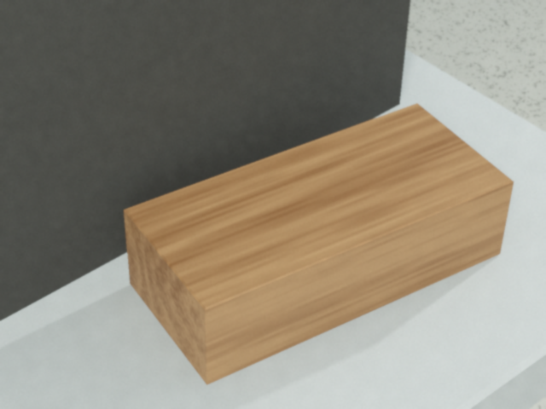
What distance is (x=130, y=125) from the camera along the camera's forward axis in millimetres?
398

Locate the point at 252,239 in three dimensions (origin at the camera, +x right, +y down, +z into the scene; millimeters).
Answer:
(-6, 11, 383)

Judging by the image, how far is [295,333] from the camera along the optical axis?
39.1cm

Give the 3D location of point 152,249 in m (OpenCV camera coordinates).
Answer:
(-0.039, 0.014, 0.382)

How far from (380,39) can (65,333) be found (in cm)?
17.4

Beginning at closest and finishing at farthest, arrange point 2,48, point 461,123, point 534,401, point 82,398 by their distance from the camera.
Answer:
point 2,48
point 82,398
point 534,401
point 461,123

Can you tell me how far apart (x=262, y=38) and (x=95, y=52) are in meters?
0.074

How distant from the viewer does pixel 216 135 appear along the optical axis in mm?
431

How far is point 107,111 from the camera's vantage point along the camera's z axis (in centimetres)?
38.7

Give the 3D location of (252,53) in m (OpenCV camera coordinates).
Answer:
(-0.007, -0.054, 0.422)

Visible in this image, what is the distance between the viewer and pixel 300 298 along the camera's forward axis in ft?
1.251

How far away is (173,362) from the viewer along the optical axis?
0.388 m

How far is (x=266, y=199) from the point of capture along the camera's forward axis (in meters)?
0.399

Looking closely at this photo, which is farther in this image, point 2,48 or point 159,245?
point 159,245

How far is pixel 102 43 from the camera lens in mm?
371

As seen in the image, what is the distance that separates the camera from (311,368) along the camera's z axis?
0.387 metres

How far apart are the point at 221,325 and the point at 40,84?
9.3cm

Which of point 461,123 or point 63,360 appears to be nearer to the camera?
point 63,360

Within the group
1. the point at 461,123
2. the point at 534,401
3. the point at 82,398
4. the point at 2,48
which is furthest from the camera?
the point at 461,123

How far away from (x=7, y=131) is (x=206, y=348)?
0.091 meters

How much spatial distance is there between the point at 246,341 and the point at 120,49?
3.99 inches

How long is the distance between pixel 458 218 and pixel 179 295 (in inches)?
3.96

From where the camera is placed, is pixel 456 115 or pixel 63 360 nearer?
pixel 63 360
